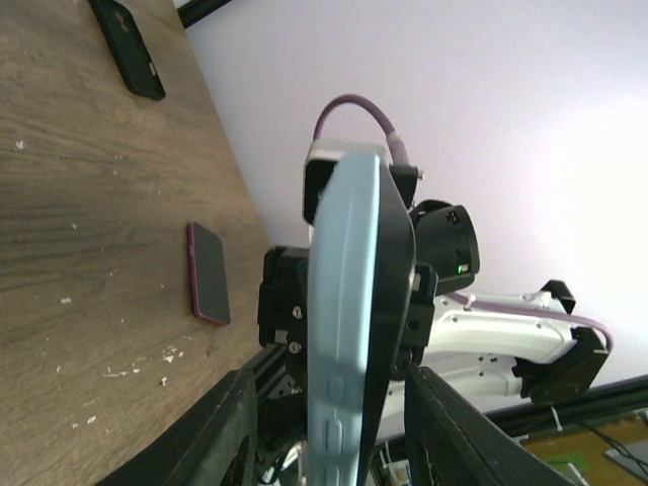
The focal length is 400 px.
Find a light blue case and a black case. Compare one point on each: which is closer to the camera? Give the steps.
Light blue case: at (342, 247), depth ≈ 7.5 cm
Black case: at (134, 61), depth ≈ 57.0 cm
Comparison: 7.5 < 57.0
Closer: light blue case
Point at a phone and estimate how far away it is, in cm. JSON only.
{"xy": [210, 298], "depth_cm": 53.7}
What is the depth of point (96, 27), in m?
0.53
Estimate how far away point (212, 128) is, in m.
0.75
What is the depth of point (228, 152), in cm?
77.9
